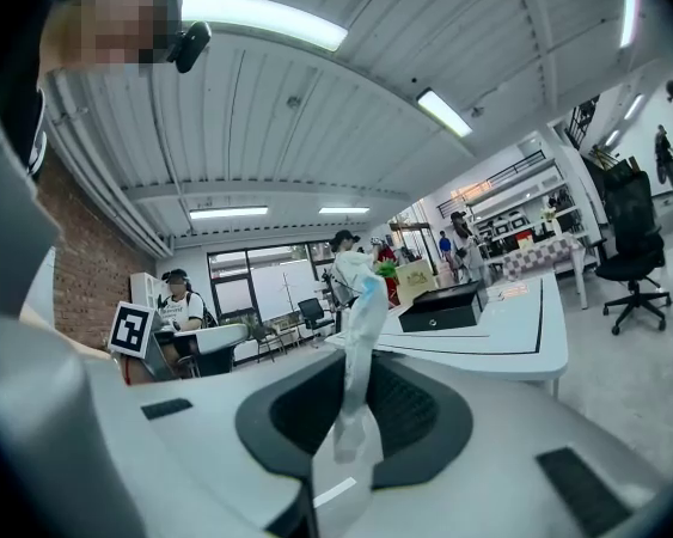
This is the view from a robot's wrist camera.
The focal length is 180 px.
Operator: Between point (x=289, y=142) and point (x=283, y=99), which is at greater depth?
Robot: Point (x=289, y=142)
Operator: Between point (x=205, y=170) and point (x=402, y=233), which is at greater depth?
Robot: Point (x=402, y=233)
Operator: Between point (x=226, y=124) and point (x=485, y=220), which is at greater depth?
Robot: Point (x=485, y=220)
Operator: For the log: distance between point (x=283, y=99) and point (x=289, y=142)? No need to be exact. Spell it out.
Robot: Sixty-three centimetres
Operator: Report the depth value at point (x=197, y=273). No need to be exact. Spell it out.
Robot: Three hundred seventy-nine centimetres
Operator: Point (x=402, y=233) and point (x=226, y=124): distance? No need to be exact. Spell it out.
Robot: Five hundred twenty-five centimetres
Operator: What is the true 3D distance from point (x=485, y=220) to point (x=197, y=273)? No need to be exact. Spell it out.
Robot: Six hundred thirty-eight centimetres
